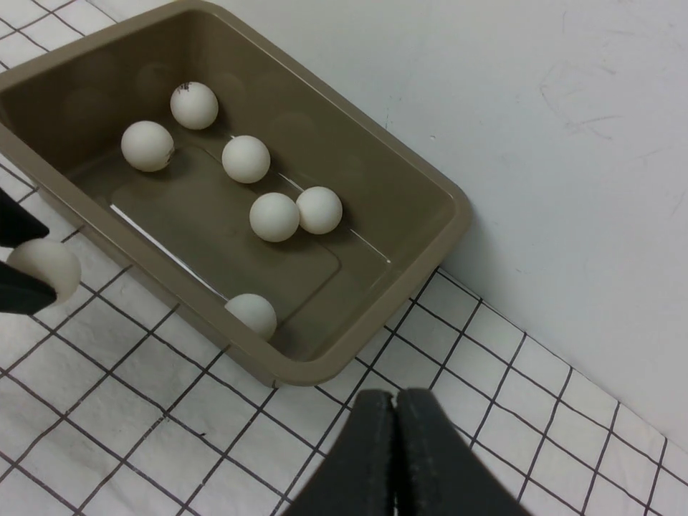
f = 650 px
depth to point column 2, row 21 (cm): 60.6
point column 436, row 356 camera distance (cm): 52.4
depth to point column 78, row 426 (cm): 41.8
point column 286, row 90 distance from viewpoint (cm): 53.4
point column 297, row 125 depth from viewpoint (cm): 54.9
